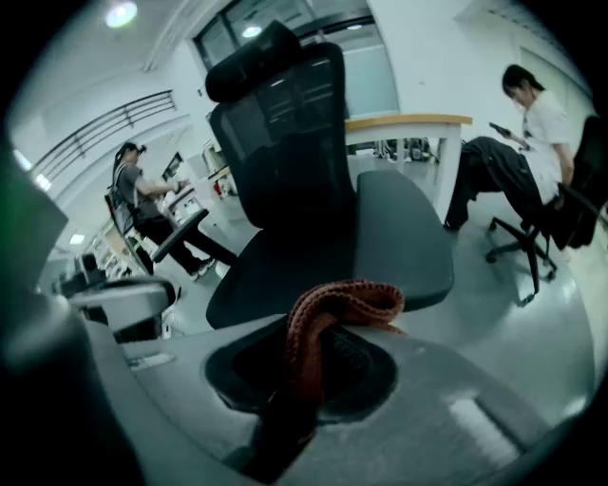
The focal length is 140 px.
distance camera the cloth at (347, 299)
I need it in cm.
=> 7.8
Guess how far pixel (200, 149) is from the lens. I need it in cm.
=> 296.8
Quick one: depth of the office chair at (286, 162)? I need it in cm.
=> 41.3
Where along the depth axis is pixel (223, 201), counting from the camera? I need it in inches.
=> 131.8
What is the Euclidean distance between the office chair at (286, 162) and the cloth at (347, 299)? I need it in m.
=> 0.453
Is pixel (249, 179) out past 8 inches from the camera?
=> yes
